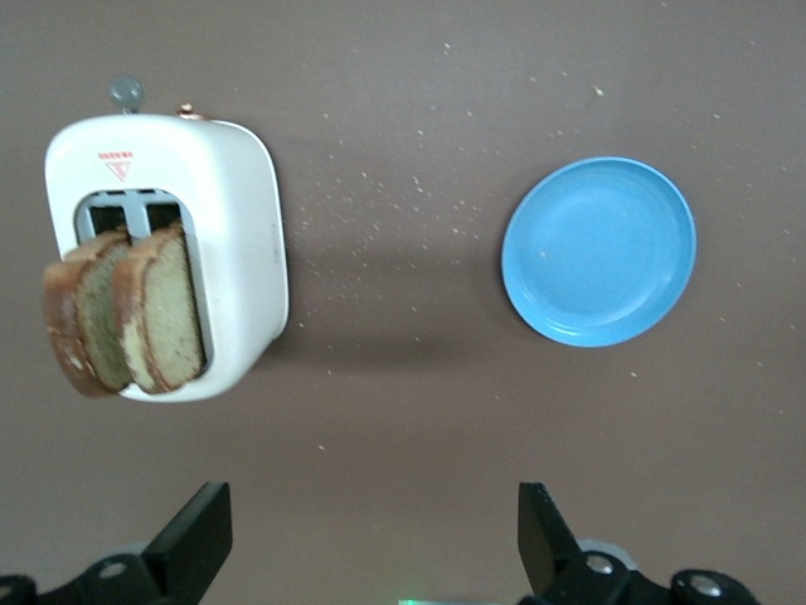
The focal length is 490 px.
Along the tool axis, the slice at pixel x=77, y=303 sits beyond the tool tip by fourteen centimetres.
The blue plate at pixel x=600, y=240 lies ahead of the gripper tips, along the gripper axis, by thirty-six centimetres.
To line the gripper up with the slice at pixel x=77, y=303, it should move nineteen centimetres to the left and five centimetres up.
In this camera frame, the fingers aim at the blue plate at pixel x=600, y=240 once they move up.
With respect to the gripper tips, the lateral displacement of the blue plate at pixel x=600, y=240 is twenty-one centimetres to the right.
